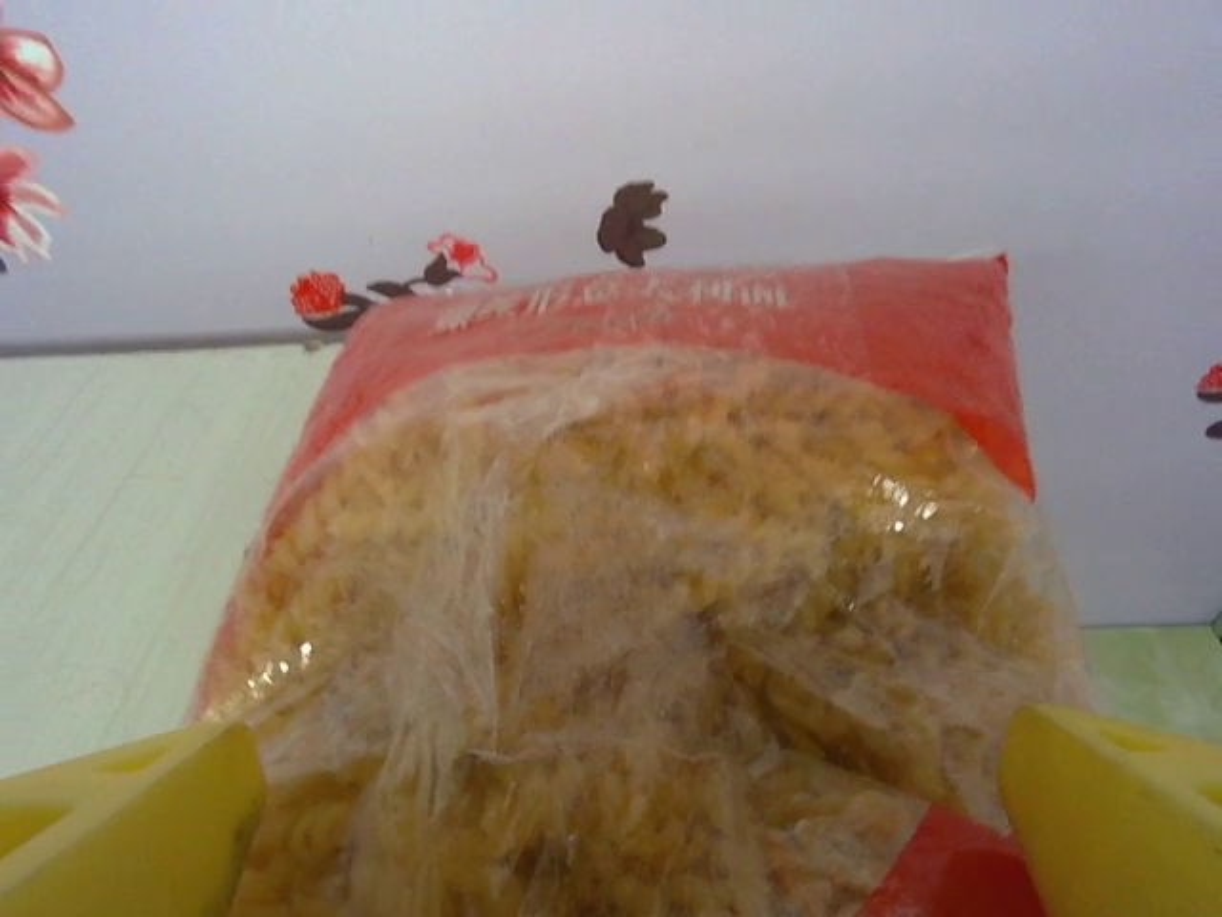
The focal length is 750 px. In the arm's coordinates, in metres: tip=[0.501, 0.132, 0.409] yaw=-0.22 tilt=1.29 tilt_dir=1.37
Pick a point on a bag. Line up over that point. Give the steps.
Bag: pixel (650, 574)
Spot straight below the gripper: (649, 880)
Gap right in the picture ≈ 0.004 m
Gap up in the picture ≈ 0.028 m
Picture right, in the arm's axes = (cos(yaw), sin(yaw)) = (cos(-0.22), sin(-0.22)) = (0.976, -0.218)
Picture up, in the arm's axes = (-sin(yaw), cos(yaw)) = (0.218, 0.976)
Move = gap right × picture right + gap up × picture up = 0.004 × (0.976, -0.218) + 0.028 × (0.218, 0.976) = (0.010, 0.026) m
New position = tip + move = (0.501, 0.132) + (0.010, 0.026) = (0.511, 0.158) m
Distance to move = √(0.010² + 0.026²) = 0.028 m
Lined up before moving (within 0.02 m)? 0.028 ≥ 0.02, so no
